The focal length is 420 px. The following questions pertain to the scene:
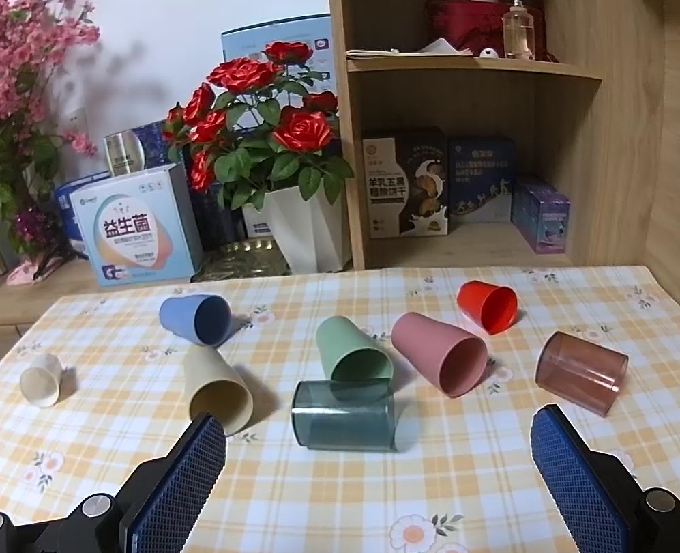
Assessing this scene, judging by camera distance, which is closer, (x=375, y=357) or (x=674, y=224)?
(x=375, y=357)

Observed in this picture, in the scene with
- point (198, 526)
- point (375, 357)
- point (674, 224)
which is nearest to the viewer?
point (198, 526)

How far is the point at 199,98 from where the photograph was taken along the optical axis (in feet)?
1.973

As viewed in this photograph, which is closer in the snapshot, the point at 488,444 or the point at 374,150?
the point at 488,444

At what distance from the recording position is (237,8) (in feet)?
2.772

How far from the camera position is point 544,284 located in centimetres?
63.2

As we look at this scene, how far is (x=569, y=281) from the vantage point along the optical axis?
0.632 m

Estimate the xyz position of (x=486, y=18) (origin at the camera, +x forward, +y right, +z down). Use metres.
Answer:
(0.662, 0.266, -0.500)

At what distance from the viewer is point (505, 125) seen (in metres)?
0.884

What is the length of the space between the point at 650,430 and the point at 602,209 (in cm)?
42.1

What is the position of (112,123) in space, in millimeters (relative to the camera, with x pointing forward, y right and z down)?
(1000, -636, -432)

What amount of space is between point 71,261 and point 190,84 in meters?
0.619

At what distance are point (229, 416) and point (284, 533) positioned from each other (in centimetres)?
16.2

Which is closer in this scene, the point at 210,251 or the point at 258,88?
the point at 258,88

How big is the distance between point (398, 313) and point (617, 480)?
535 millimetres

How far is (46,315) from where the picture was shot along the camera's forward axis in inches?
29.02

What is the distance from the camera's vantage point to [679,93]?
46.3 centimetres

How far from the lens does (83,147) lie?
0.893 m

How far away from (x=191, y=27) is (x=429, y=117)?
0.629 metres

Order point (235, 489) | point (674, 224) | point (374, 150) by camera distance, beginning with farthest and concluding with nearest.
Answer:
point (374, 150) > point (674, 224) > point (235, 489)

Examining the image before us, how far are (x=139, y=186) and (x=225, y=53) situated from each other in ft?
1.148

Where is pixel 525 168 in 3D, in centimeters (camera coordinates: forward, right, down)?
(91.6, 43.6, -26.3)

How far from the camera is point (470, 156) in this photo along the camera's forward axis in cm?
87.8
